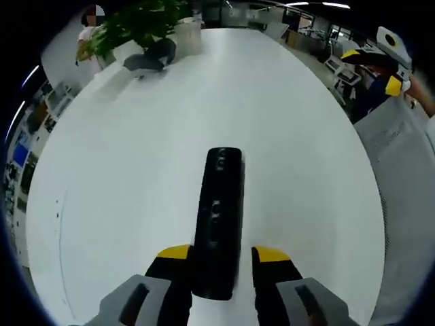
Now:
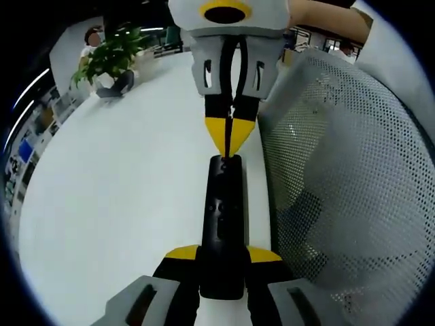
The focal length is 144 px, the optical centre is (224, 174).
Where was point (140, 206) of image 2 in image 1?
[327, 231]
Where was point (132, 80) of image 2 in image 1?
[174, 51]
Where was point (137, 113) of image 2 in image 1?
[229, 96]
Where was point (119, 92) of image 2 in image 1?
[160, 64]
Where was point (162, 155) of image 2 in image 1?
[321, 168]
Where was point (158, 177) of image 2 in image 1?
[331, 195]
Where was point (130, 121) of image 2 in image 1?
[225, 106]
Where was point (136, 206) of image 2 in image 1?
[323, 231]
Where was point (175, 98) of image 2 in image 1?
[271, 85]
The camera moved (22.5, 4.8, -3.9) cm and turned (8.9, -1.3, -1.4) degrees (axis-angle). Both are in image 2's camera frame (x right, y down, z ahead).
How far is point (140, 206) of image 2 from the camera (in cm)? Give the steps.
Match in image 1: (327, 231)
Lens distortion: too large to triangulate
Estimated depth ≈ 15.2 cm
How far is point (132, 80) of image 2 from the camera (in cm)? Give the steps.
Match in image 1: (174, 51)
Lens distortion: too large to triangulate
Estimated depth ≈ 37.9 cm
